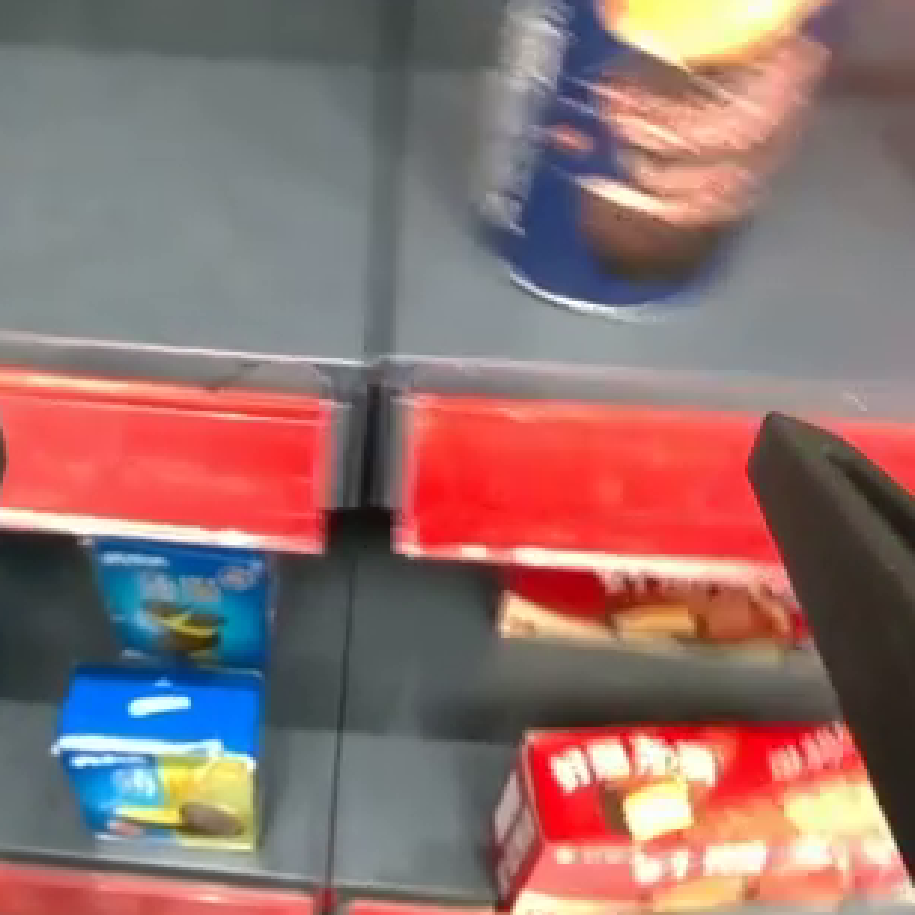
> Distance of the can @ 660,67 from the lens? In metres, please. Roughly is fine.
0.19
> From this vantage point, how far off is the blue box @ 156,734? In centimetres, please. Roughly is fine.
47
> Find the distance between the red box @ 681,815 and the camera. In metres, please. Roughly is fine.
0.45
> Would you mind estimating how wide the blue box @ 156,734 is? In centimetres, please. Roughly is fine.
10
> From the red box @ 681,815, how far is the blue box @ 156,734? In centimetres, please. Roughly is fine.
25
